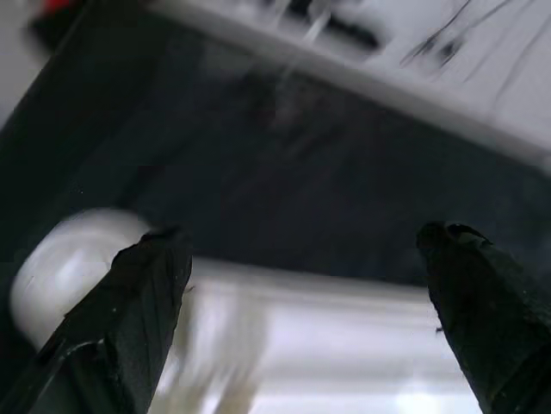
* **nearer item, the spot at x=114, y=376 vs the spot at x=144, y=245:** The spot at x=114, y=376
* **the spot at x=159, y=323 camera range:** 8.0 centimetres
* **the spot at x=156, y=290 range from camera:** 7.8 centimetres
* **the spot at x=523, y=279 z distance from camera:** 6.8 centimetres
* **the spot at x=499, y=291 range from camera:** 6.9 centimetres
* **range to the spot at x=449, y=287:** 8.6 centimetres
